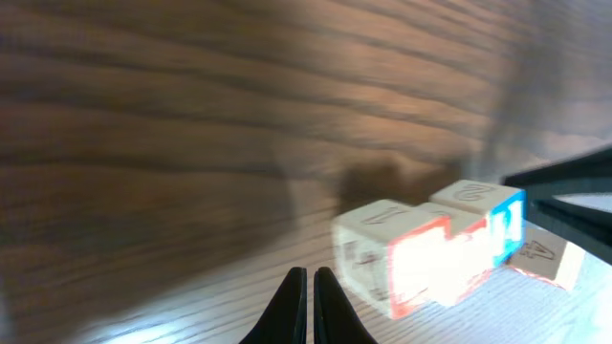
1. which one is more distant the plain pale cube at (549, 258) or the block at (389, 235)
plain pale cube
2. How much is the width of the block at (389, 235)? I need it in mm. Number only.
36
3. Give the 3D distance separating the plain pale cube at (549, 258) and the block at (389, 235). I need it in mm. Number only.
165
